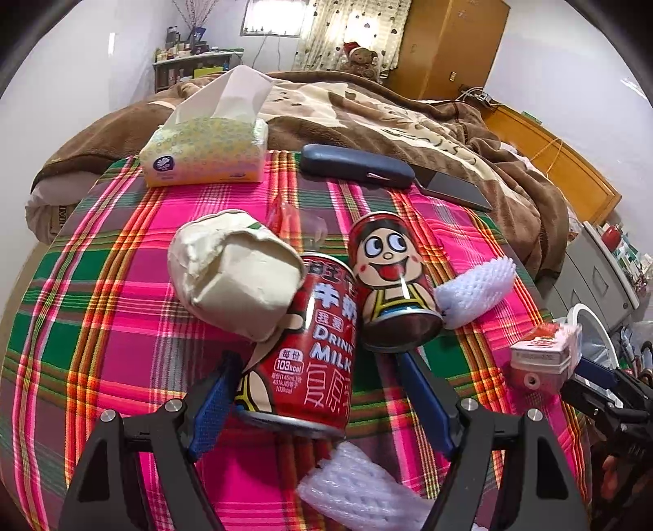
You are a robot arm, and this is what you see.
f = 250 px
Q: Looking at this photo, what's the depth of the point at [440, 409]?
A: ~0.072 m
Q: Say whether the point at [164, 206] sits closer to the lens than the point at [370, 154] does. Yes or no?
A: yes
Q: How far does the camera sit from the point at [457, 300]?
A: ~0.157 m
